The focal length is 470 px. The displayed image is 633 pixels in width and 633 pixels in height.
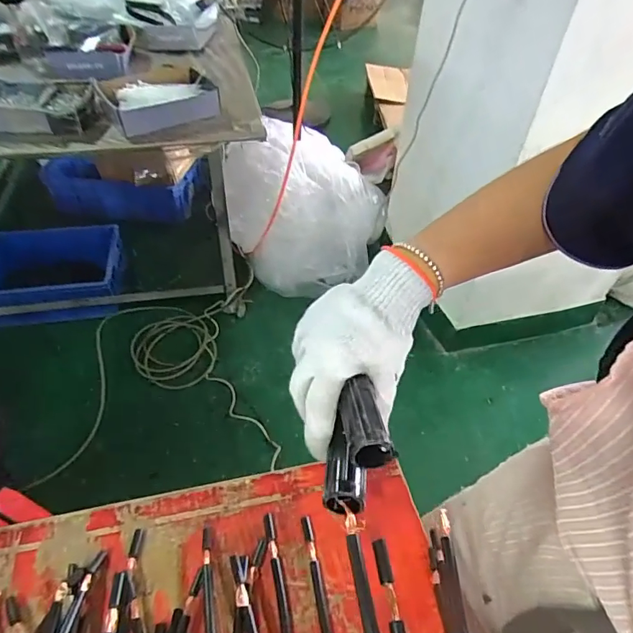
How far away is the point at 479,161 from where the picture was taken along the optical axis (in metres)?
1.55

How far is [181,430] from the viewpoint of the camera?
4.485 feet

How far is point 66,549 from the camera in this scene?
1.536 feet

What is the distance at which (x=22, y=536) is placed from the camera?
1.556 feet

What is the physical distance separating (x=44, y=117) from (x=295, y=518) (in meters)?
1.00

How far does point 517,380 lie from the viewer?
5.090 ft

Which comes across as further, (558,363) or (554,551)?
(558,363)

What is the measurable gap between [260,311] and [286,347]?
187mm

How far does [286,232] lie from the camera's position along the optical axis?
62.19 inches

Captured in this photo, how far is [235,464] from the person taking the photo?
1345 millimetres

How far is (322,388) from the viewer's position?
0.34m

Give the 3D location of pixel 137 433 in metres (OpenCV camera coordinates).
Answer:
(-0.512, 0.334, 1.338)

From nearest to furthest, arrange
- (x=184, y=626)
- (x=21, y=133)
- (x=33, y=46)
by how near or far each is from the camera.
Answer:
1. (x=184, y=626)
2. (x=21, y=133)
3. (x=33, y=46)

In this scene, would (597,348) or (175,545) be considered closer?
(175,545)

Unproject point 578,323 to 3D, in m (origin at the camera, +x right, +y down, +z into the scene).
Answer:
(0.960, 0.024, 1.712)

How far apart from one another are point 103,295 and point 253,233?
56.1 cm

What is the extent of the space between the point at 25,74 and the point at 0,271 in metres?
0.71

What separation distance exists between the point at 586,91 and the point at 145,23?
1265mm

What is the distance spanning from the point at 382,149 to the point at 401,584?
71.69 inches

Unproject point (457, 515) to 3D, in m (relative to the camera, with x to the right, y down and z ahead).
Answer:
(0.157, 0.220, 0.518)

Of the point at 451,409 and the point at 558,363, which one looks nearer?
the point at 451,409

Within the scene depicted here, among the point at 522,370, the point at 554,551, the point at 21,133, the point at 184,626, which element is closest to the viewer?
the point at 554,551

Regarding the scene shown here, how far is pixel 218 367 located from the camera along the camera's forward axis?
152.1cm
